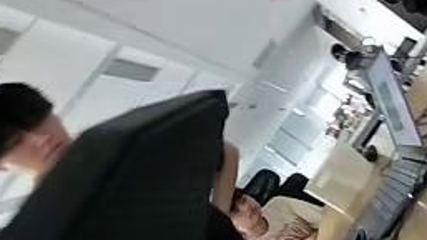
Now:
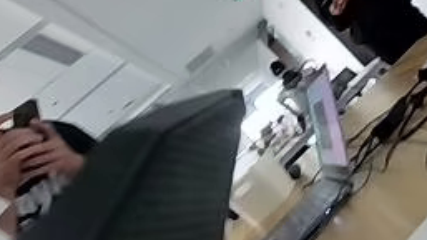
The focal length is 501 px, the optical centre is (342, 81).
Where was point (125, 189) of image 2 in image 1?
on the gripper
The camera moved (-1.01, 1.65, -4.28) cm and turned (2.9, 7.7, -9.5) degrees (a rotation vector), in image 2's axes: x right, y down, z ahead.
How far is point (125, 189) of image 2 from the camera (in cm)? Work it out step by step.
In image 1: it moves with the camera, so can't triangulate
Estimated depth ~ 6.3 cm
